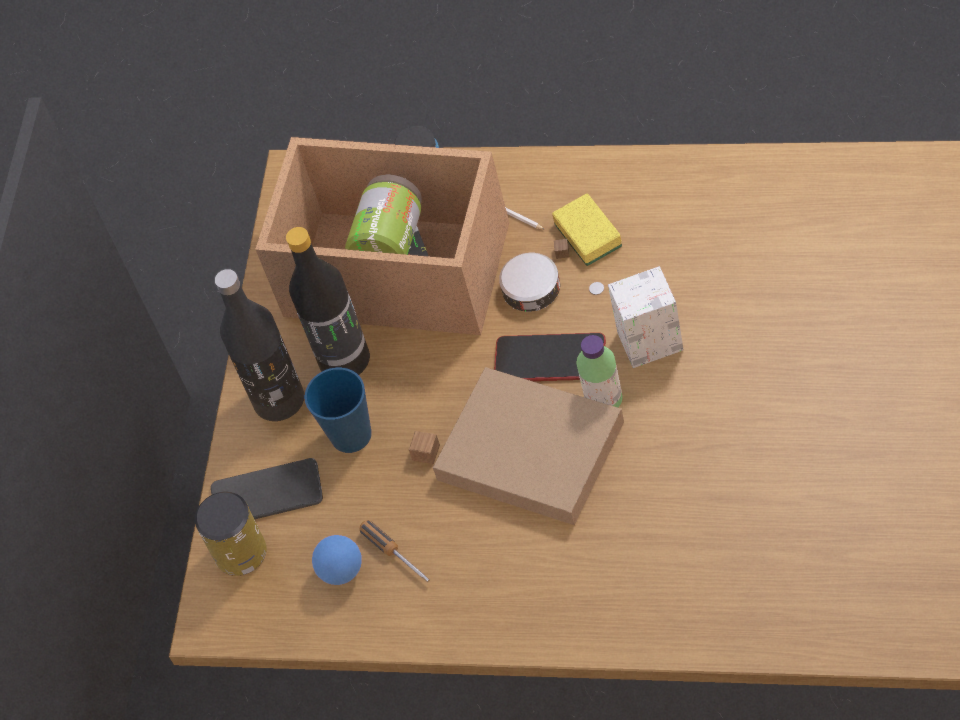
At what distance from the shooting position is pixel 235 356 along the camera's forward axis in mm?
3142

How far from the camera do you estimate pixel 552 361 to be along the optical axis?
3.242 m

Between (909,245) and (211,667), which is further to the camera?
(211,667)

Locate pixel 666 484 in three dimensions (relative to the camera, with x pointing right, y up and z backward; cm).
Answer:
(25.2, -16.8, -311.4)

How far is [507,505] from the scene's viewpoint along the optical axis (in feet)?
10.290

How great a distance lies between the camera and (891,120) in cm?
432.1

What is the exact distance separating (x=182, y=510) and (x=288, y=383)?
3.115ft

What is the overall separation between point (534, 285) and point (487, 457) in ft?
0.944

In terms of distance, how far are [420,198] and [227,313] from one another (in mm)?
367

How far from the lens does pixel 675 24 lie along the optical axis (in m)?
4.534

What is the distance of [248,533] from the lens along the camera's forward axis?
3.079 metres

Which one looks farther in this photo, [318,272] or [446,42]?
[446,42]

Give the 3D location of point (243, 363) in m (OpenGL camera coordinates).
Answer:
(-0.323, -0.005, -3.150)

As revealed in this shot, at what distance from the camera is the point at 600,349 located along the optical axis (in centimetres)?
308.6

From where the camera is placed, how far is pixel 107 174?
4.558 metres

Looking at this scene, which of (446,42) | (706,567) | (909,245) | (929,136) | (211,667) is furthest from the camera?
(446,42)

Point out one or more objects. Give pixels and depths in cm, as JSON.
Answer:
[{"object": "jar", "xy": [386, 216], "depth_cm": 323.0}, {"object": "phone", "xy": [276, 488], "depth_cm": 320.1}]

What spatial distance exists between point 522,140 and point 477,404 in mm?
1340
